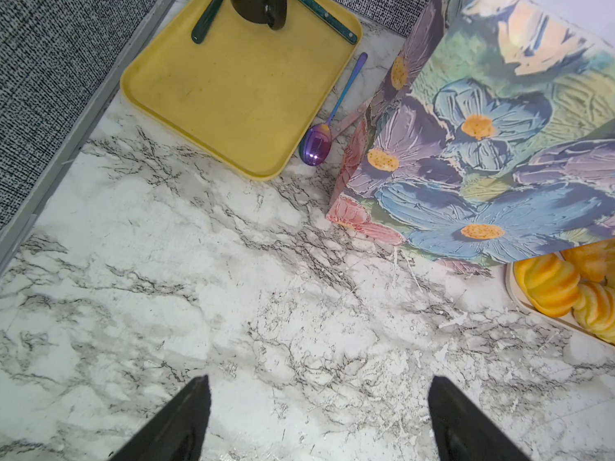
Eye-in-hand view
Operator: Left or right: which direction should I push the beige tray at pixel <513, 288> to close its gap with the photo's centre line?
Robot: Left.
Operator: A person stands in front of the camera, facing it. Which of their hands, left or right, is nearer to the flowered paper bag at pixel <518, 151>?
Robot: Left.
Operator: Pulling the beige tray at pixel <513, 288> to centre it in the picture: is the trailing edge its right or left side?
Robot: Right.
